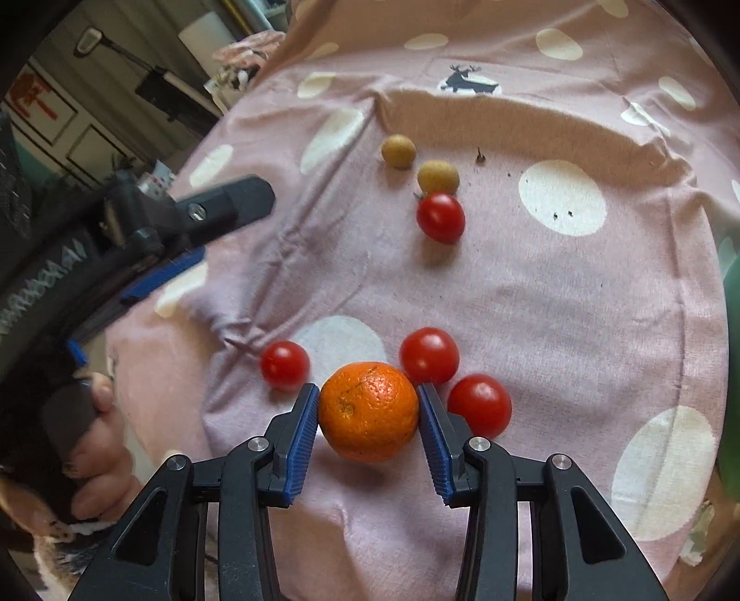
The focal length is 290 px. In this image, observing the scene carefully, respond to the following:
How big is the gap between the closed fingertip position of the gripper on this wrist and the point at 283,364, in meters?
0.047

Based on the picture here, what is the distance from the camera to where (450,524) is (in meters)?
0.096

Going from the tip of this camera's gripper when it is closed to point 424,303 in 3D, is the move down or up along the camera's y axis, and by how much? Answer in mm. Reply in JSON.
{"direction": "up", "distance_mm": 44}

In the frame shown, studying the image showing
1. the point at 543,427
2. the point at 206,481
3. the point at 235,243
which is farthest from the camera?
the point at 235,243

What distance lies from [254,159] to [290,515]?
306 millimetres

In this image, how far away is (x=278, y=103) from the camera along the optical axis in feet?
0.957

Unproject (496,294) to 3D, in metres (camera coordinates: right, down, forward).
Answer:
(0.068, -0.012, 0.142)

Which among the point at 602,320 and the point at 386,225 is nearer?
the point at 602,320

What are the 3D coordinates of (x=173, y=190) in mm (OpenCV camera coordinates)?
(-271, -176, 298)

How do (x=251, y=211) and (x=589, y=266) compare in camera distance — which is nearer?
(x=251, y=211)

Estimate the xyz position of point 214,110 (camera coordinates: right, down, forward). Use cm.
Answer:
(-69.6, -93.2, 88.8)

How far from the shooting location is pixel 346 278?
17.2cm

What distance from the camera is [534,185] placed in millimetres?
156

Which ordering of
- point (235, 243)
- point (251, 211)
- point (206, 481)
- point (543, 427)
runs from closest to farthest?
point (206, 481) → point (251, 211) → point (543, 427) → point (235, 243)

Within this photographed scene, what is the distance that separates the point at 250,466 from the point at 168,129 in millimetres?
2075

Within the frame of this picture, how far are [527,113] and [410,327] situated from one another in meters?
0.182

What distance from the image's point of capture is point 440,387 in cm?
13.3

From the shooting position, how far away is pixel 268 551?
4.4 cm

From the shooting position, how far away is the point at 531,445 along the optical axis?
11.0 cm

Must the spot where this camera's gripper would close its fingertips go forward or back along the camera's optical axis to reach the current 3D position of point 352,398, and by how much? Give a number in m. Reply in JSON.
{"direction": "back", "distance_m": 0.025}

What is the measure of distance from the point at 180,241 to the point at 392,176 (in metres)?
0.166

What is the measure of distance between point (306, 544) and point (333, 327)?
4.64 inches

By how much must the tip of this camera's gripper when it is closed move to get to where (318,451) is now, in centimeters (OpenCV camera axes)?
(-2.7, 3.1, 0.2)

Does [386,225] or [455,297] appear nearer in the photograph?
[455,297]

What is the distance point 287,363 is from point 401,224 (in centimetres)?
10.9

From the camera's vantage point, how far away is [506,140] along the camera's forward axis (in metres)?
0.165

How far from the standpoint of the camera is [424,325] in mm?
149
